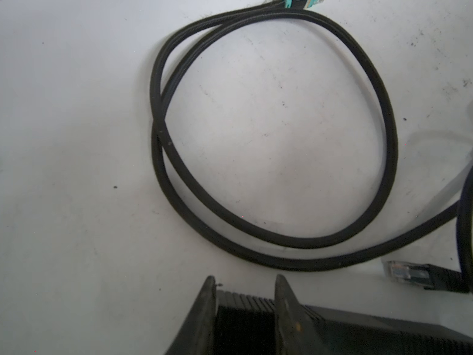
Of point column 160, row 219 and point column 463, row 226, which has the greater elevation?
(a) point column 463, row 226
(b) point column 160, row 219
a

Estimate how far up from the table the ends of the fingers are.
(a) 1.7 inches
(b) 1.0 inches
b

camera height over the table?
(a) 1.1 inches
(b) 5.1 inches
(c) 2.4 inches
b

